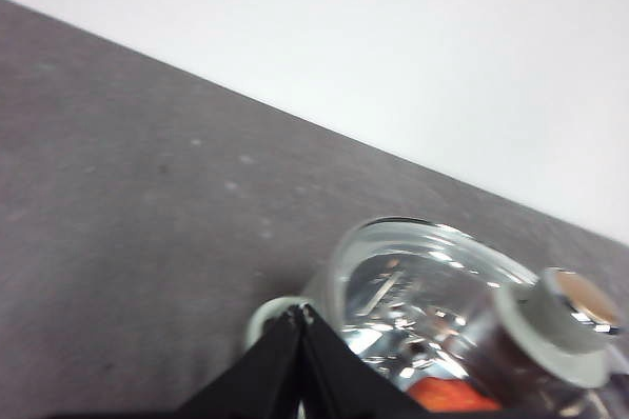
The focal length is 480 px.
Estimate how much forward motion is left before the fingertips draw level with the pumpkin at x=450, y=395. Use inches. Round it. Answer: Ignoring sideways offset, the pumpkin at x=450, y=395 is ahead of the fingertips along the tool axis by 4 inches.
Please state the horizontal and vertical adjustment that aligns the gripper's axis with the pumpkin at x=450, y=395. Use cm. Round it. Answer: The alignment correction needed for the pumpkin at x=450, y=395 in the end effector's frame is 9 centimeters to the right and 12 centimeters down.
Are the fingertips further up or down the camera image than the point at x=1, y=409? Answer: The fingertips are further up in the camera image.
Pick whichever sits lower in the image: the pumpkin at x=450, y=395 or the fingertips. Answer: The pumpkin at x=450, y=395 is lower in the image.
